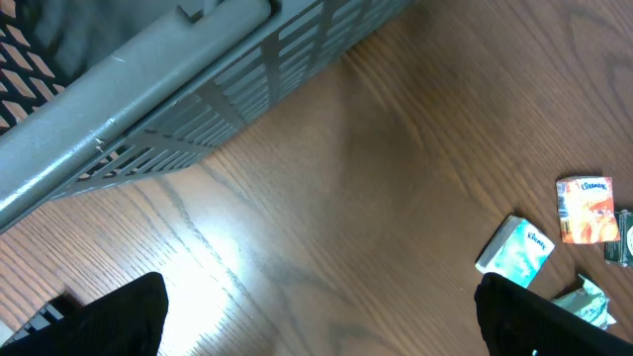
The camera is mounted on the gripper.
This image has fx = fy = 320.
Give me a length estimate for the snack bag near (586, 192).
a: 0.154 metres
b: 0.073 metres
b
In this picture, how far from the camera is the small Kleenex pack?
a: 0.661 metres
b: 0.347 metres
b
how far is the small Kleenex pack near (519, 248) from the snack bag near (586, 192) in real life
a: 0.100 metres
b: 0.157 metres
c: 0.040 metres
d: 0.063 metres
a
